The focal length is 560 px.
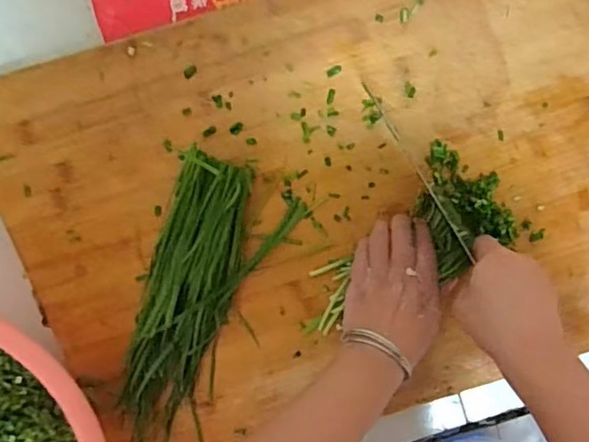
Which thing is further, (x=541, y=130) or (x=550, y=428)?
(x=541, y=130)

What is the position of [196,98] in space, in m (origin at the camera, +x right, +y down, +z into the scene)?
(-0.074, -0.094, 0.490)

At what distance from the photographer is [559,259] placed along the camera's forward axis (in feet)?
1.563

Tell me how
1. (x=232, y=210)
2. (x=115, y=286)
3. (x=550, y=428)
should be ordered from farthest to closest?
(x=115, y=286) → (x=232, y=210) → (x=550, y=428)

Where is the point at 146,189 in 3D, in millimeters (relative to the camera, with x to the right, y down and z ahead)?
(-117, -22, 500)

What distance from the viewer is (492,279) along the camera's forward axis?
0.392 metres

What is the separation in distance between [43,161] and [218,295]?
0.574ft

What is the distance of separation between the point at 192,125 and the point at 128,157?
0.192 ft

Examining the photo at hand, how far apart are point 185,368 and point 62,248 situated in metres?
0.142

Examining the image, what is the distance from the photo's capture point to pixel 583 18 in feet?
1.508

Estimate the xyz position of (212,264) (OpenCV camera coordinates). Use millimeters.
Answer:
(-64, 38, 476)

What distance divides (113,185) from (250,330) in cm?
16.3

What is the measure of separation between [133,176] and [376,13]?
237 mm

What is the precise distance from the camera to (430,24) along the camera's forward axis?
471 mm

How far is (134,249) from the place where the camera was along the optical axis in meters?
0.509

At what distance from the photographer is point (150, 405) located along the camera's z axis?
1.649ft

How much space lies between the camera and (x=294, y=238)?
492 mm

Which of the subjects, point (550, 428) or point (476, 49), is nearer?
point (550, 428)

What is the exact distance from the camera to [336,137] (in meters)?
0.485

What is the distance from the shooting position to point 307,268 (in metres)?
0.493

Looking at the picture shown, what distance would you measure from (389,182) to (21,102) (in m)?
0.297

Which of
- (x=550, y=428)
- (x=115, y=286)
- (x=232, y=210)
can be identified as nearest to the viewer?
(x=550, y=428)

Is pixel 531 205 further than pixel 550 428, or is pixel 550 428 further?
pixel 531 205
